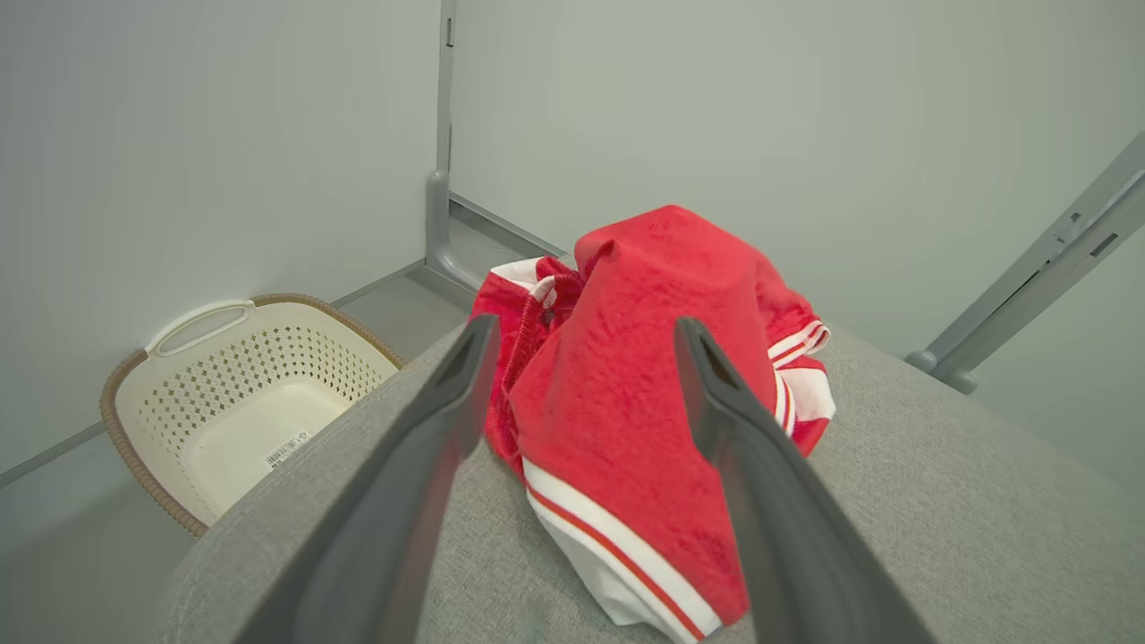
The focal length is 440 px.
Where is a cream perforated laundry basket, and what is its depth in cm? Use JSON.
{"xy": [241, 385], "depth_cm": 56.6}
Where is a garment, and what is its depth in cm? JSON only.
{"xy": [625, 402], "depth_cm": 19.1}
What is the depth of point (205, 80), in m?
0.379
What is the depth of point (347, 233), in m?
0.605
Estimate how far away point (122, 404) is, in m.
0.422
